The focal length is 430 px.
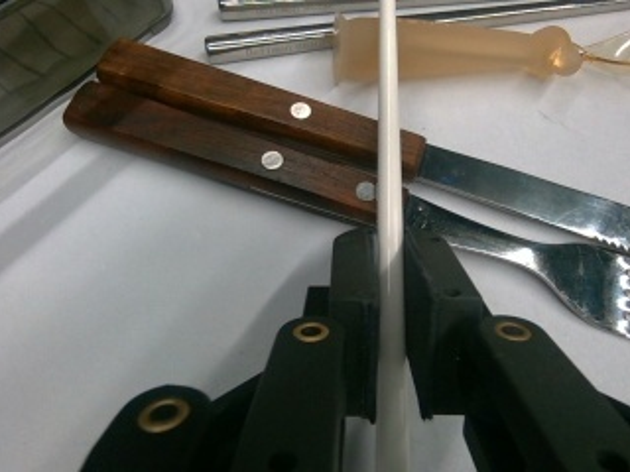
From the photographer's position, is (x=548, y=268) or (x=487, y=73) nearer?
(x=548, y=268)

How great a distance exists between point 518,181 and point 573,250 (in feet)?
0.08

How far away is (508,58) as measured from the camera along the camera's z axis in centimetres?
13.2

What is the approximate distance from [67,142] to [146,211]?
0.04 metres

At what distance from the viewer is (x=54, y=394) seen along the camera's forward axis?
0.10m

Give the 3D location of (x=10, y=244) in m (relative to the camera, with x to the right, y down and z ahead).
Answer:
(-0.078, 0.002, 0.115)

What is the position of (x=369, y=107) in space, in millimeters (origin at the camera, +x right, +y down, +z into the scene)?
(17, -41, 135)

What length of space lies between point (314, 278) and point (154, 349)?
0.137 feet

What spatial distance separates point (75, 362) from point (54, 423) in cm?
1.3

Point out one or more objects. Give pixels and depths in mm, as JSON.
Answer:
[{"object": "chopstick", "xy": [388, 197], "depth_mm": 98}, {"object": "wooden-handled fork", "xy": [225, 162], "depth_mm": 116}, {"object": "wooden-handled knife", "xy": [254, 109], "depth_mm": 121}]

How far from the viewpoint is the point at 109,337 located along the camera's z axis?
4.14 inches

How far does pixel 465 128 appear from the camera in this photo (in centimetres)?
13.2

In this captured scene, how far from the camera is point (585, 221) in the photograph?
0.12m

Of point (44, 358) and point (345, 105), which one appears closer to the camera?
point (44, 358)

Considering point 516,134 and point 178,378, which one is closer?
point 178,378

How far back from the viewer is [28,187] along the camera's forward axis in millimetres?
122

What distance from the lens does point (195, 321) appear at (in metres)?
0.11

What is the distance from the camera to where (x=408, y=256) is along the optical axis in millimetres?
86
